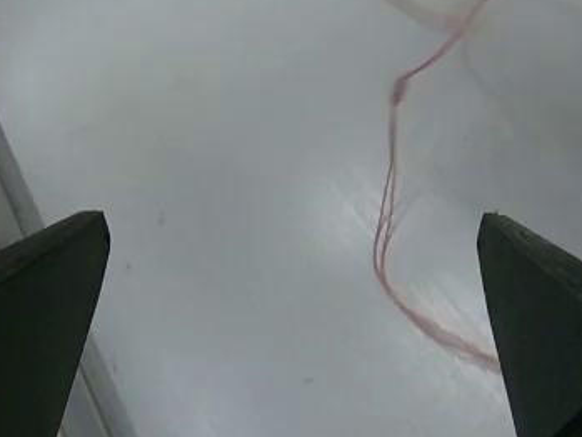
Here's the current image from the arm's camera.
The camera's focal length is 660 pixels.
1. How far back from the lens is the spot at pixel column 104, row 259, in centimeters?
15.3 cm.
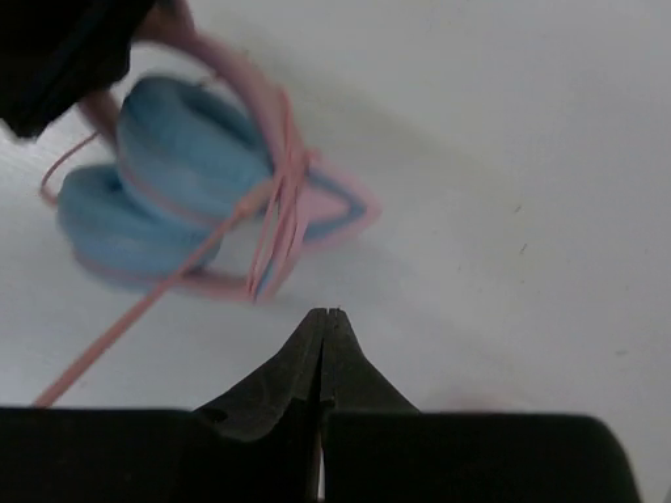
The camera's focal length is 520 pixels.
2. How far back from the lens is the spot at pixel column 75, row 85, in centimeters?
19.9 cm.
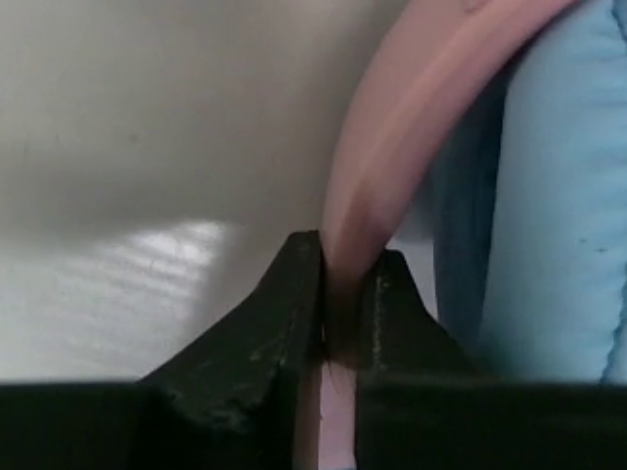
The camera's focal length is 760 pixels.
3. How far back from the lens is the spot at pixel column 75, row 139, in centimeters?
13.4 cm.
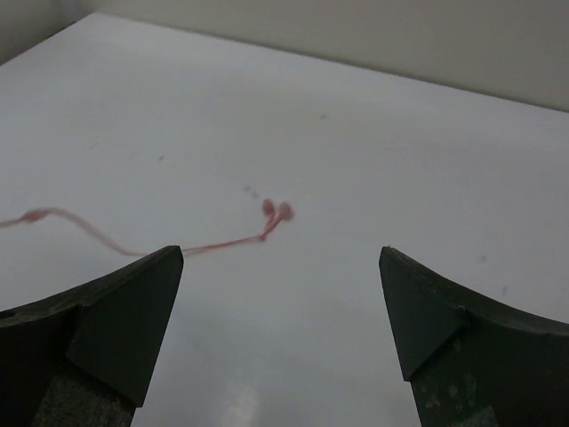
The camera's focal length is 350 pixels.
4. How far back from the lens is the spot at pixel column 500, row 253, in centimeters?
35.5 cm.
